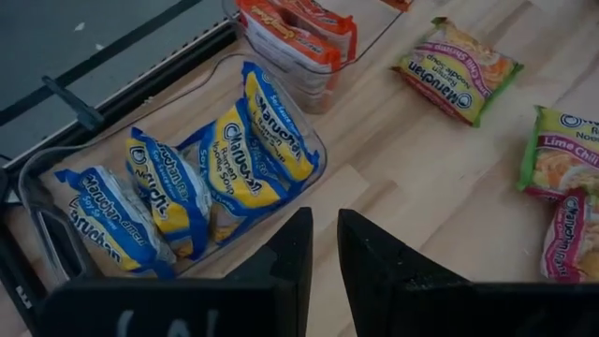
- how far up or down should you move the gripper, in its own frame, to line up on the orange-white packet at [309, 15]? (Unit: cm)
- 10 centimeters up
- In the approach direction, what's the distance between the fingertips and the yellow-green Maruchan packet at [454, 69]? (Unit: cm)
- approx. 32 centimeters
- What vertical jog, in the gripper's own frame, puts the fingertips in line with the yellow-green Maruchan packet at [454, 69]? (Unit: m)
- 0.05 meters up
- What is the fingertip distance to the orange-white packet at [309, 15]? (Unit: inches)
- approx. 12 inches
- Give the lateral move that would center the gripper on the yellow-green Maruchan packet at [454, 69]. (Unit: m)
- 0.19 meters to the right
